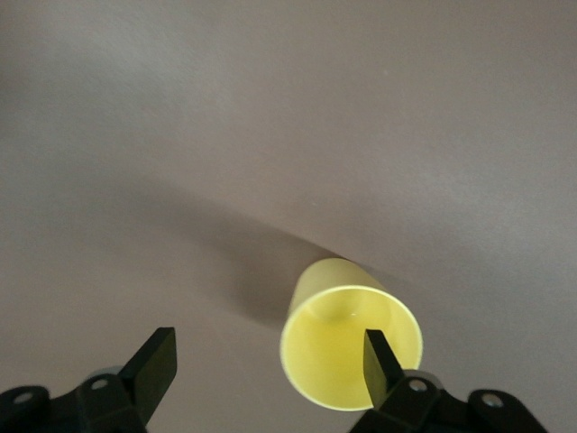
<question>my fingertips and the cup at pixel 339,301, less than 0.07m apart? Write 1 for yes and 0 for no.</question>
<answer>0</answer>
